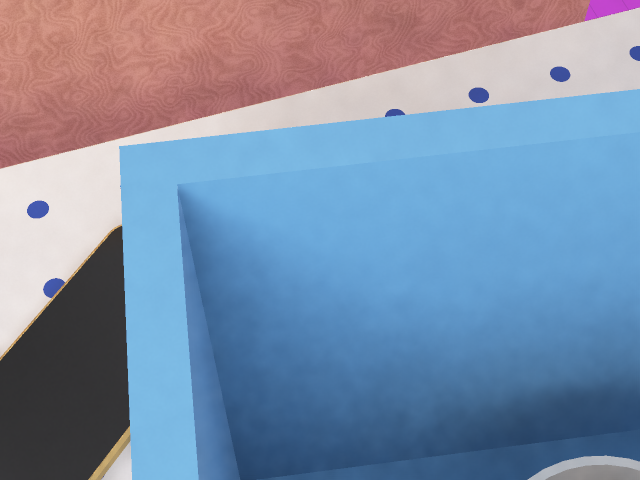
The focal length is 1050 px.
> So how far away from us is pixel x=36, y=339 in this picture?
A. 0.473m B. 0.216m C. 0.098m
A.
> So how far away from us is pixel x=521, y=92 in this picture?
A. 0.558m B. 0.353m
A.
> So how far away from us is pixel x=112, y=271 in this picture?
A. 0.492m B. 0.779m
A.
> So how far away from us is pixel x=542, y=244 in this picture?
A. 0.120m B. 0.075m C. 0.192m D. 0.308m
D.
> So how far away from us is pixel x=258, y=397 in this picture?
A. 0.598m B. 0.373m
B.
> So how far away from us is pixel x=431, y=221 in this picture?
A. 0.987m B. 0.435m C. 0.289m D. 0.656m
C.
